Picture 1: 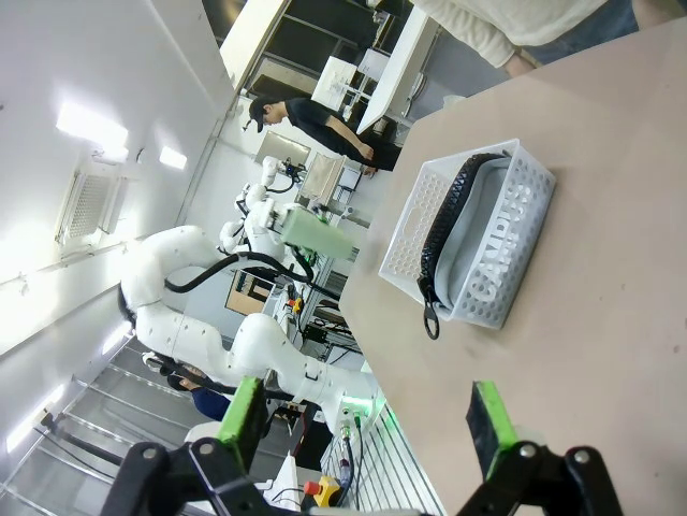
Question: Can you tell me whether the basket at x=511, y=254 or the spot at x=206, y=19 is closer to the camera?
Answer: Between the basket at x=511, y=254 and the spot at x=206, y=19, the one more in the foreground is the basket at x=511, y=254.

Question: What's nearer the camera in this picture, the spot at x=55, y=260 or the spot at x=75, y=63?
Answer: In the depth comparison of the spot at x=55, y=260 and the spot at x=75, y=63, the closer one is the spot at x=75, y=63.

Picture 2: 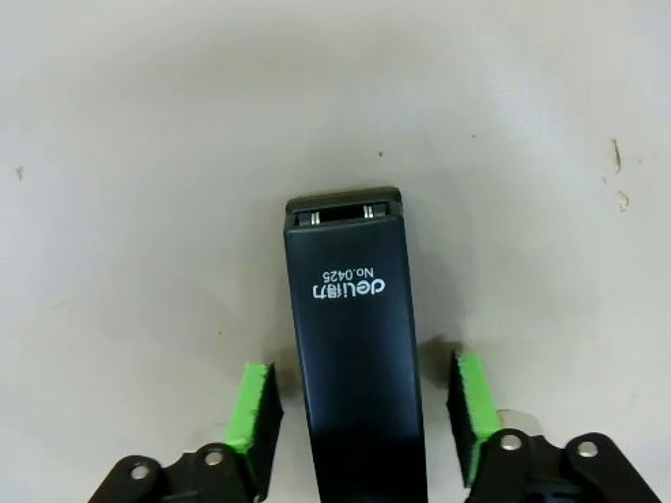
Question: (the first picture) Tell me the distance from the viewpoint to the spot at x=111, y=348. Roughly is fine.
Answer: The camera depth at the spot at x=111, y=348 is 13 ft.

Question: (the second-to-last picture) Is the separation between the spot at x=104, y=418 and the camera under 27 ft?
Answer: yes

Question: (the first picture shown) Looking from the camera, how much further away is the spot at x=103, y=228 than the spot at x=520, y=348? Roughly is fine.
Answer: The extra depth of the spot at x=103, y=228 over the spot at x=520, y=348 is 9 ft.

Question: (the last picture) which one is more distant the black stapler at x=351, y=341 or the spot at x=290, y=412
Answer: Ranking the black stapler at x=351, y=341 and the spot at x=290, y=412 by depth, the farther comes out as the spot at x=290, y=412.

